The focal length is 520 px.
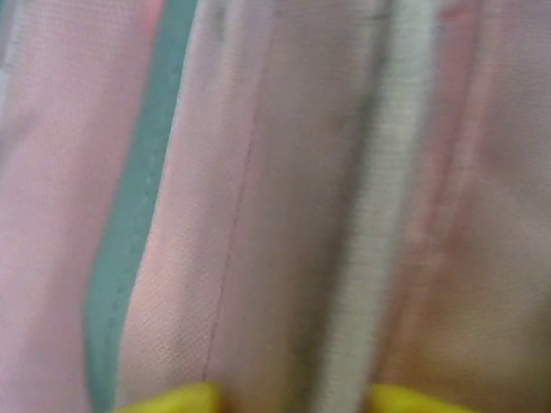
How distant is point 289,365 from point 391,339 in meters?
0.020

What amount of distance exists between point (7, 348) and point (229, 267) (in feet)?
0.282

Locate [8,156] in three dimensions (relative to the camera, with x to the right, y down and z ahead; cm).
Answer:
(-7.4, -1.4, 14.4)

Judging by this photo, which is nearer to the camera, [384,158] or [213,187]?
[384,158]

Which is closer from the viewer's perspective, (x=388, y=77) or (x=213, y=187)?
(x=388, y=77)

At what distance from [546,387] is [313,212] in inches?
1.82

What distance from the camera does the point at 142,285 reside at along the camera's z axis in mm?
108

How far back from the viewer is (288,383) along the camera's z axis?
8.2 cm

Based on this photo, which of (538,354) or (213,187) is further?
(213,187)

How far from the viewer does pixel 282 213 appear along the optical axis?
89 mm

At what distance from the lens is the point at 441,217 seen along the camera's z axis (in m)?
0.088

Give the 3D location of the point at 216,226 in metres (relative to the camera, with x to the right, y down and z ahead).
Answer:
(-0.011, 0.004, 0.100)

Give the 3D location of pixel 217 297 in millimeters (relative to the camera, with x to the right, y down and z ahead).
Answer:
(-11, 17, 98)

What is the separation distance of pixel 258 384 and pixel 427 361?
0.097 feet

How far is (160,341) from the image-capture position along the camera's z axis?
104 mm

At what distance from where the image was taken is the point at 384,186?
78 mm

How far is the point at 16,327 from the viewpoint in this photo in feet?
0.465

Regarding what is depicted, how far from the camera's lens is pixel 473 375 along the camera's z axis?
85 mm

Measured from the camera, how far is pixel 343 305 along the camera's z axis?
0.254 ft

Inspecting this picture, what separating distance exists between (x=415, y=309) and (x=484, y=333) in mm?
12

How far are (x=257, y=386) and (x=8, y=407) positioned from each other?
0.094 meters
